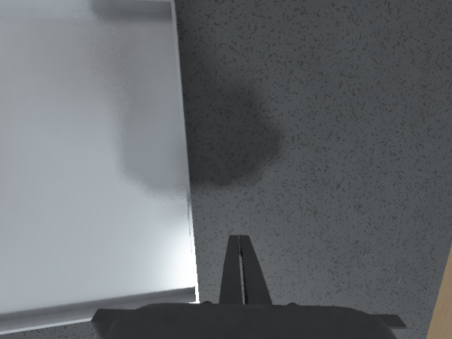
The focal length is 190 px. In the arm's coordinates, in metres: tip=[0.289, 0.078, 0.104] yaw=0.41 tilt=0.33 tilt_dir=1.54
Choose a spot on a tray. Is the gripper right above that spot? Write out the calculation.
Tray: at (82, 162)
Spot straight below the gripper: (229, 218)
Error right in the picture: about -0.130 m
Error up in the picture: about 0.054 m
Picture right, in the arm's axes = (cos(yaw), sin(yaw)) = (cos(0.41), sin(0.41)) = (0.917, 0.399)
Picture up, in the arm's axes = (-sin(yaw), cos(yaw)) = (-0.399, 0.917)
Move = error right * picture right + error up * picture up = -0.130 * (0.917, 0.399) + 0.054 * (-0.399, 0.917) = (-0.141, -0.002) m
New position = tip + move = (0.289, 0.078) + (-0.141, -0.002) = (0.148, 0.076) m
Length of the move = sqrt((-0.141)^2 + (-0.002)^2) = 0.141 m
Lined up (within 0.02 m)? 0.141 >= 0.02, so no
